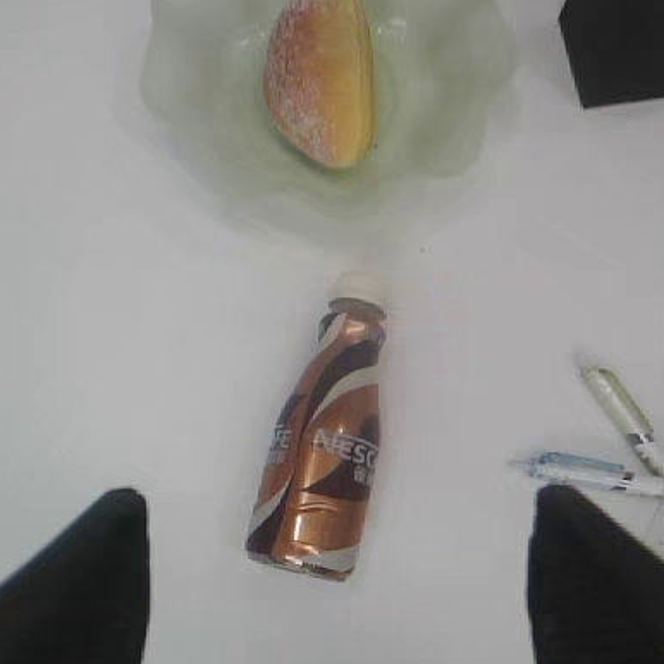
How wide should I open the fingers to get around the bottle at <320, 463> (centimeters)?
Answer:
About 5.1 centimeters across.
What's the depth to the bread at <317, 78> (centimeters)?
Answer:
Its depth is about 48.3 centimeters.
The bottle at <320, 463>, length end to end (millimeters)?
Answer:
Around 163 millimeters long.
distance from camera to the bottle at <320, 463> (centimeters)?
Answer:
It's 42.1 centimeters away.
